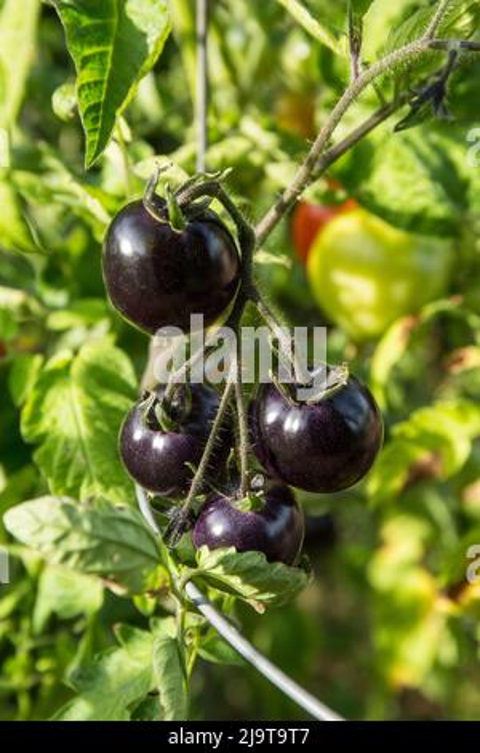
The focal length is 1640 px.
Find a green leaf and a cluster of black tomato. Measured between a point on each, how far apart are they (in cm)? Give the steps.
Green leaf: pixel (82, 422), depth: about 56.7 cm
Cluster of black tomato: pixel (189, 412), depth: about 49.2 cm
Offset in the image plane: about 4.0 cm
Depth offset = 56.7 - 49.2 = 7.5 cm
Distance = sqrt(offset in the image plane^2 + depth offset^2) = sqrt(4.0^2 + 7.5^2) = 8.5 cm
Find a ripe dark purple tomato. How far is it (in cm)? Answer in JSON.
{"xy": [168, 268], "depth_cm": 45.3}
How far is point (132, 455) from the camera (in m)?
0.498
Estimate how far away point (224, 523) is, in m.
0.474
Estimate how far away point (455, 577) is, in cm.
69.5
